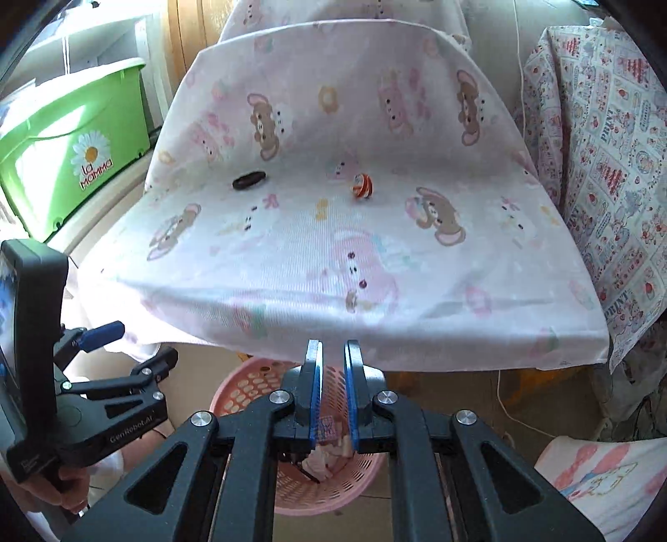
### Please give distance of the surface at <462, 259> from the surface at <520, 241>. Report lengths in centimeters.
Close to 7.9 cm.

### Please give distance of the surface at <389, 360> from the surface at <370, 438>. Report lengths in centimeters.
Close to 8.8 cm.

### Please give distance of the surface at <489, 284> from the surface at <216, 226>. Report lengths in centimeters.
Close to 24.2 cm.

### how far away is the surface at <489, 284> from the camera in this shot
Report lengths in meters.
The depth is 0.159 m.

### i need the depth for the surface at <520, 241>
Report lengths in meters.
The camera is 0.190 m from the surface at <520, 241>.

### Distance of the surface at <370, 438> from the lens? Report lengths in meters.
Estimated at 0.066 m.

